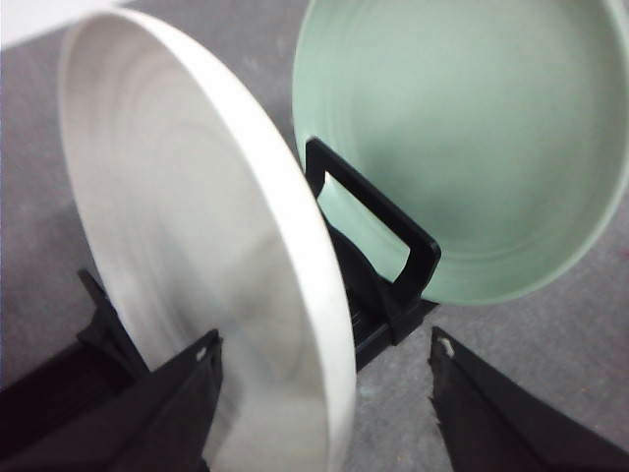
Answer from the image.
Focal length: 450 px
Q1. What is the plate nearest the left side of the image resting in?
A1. A black rack

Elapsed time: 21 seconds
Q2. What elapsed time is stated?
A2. 21 seconds

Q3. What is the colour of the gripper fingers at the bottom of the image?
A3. Black

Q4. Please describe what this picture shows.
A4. The picture shows a white plate and a pale green plate at a black rack on a grey surface, with two dark gripper fingers at the lower edge.

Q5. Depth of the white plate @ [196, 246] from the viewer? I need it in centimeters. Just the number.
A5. 21.1

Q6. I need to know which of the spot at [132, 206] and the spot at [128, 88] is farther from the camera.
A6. spot at [132, 206]

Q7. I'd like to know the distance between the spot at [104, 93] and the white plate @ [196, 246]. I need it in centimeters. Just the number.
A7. 7.8

